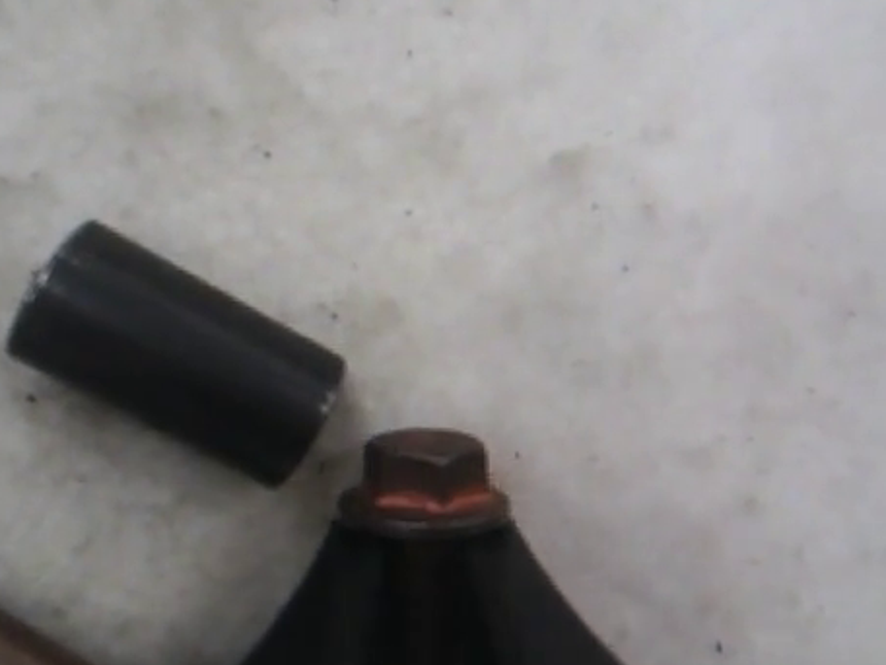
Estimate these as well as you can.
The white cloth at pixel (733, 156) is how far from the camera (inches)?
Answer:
5.1 in or so.
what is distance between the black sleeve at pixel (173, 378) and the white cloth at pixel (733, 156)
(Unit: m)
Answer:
0.080 m or so.
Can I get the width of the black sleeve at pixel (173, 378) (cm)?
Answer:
1.6 cm wide.
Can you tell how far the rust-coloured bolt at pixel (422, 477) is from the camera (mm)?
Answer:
Approximately 105 mm.
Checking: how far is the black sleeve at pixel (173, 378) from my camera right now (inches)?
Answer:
About 4.0 in from the camera.
